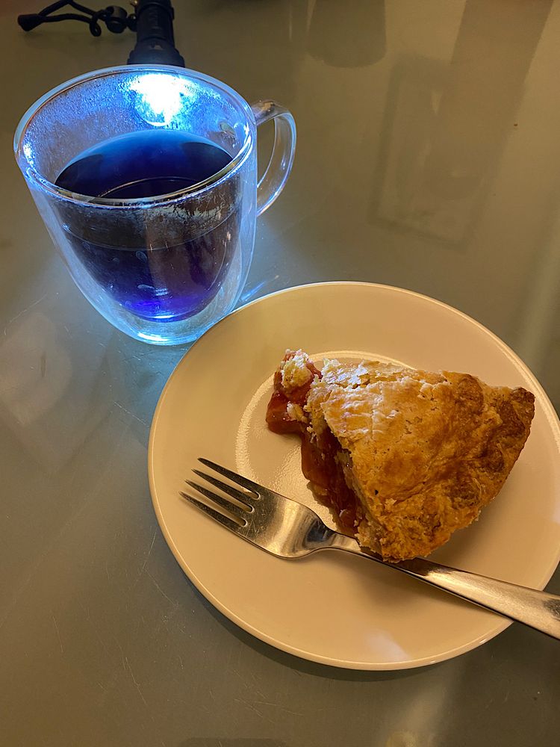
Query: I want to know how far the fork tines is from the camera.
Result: 31.1 cm
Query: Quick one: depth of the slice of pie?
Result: 30.0 cm
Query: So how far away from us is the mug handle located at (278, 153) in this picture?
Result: 38.6 cm
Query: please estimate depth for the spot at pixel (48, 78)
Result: 51.7 cm
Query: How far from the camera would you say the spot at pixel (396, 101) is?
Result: 50.9 cm
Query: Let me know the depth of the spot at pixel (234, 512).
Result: 30.9 cm
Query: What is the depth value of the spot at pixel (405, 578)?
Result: 29.8 cm
